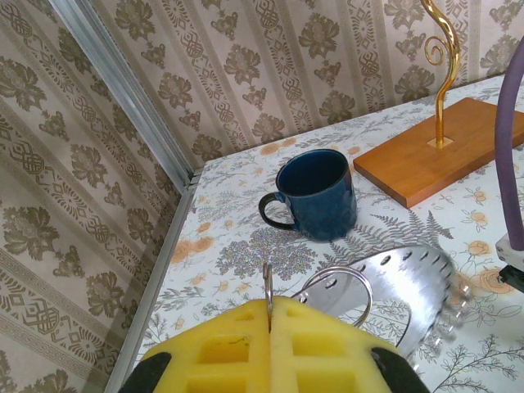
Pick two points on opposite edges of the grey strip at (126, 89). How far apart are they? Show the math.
Actual span ≈ 5.0 cm
Edge pixels: (115, 97), (137, 82)
Apparent span = √((137 − 115)² + (97 − 82)²) = 27 px
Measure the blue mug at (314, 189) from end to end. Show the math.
Actual span ≈ 11.0 cm
Edge pixels: (300, 232), (328, 149)
Apparent span = √((328 − 300)² + (232 − 149)²) = 88 px
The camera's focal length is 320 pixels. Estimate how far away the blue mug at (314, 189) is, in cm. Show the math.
Depth = focal length × actual span / apparent span = 320 × 11.0 / 88 = 40.0 cm
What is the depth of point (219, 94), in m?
0.614
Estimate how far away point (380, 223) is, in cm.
39.5
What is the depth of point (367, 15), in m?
0.511
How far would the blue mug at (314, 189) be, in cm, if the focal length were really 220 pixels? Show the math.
Depth = focal length × actual span / apparent span = 220 × 11.0 / 88 = 27.5 cm
